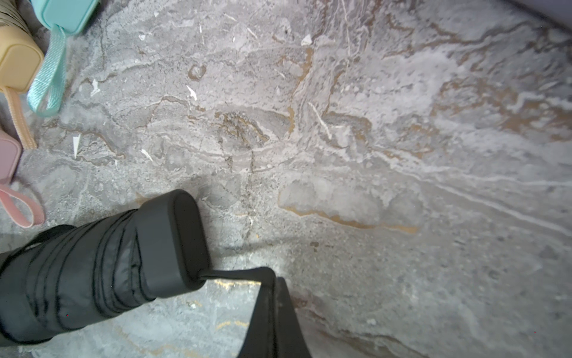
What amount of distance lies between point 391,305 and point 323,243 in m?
0.041

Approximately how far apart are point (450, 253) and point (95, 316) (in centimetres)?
19.5

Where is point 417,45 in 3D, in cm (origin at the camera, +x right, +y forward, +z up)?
(7.0, 9.8, 6.0)

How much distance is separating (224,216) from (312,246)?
0.056 meters

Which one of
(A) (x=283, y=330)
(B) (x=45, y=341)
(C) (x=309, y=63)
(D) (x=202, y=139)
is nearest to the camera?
(A) (x=283, y=330)

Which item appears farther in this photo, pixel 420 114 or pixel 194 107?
pixel 194 107

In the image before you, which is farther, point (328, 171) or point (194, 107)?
point (194, 107)

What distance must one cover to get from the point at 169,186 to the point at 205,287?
0.068 meters

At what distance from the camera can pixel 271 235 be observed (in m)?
0.116

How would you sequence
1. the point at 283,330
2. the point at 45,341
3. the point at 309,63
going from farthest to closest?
the point at 45,341, the point at 309,63, the point at 283,330

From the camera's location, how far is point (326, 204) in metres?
0.108

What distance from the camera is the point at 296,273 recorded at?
0.111 meters

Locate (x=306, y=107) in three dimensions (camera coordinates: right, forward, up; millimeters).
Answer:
(18, 114, 37)

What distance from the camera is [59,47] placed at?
162mm

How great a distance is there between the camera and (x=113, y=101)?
0.165 meters

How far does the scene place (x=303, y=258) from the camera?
110mm

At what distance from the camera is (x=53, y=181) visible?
185mm

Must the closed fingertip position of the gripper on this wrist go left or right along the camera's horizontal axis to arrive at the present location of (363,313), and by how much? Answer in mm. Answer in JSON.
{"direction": "right", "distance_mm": 43}

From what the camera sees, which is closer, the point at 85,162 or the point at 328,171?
the point at 328,171

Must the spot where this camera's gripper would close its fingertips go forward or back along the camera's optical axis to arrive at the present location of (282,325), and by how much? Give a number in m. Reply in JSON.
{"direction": "back", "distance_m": 0.029}

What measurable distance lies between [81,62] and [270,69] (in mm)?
187

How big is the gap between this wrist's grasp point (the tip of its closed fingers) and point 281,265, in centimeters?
1.9

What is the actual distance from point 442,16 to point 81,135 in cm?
26.7

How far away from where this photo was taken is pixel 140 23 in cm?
16.0

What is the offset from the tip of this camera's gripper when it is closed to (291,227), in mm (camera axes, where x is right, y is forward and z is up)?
(8, 18, 24)

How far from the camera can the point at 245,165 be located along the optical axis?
0.124 m

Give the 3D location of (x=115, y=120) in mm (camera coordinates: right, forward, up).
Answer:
(-130, 163, 42)
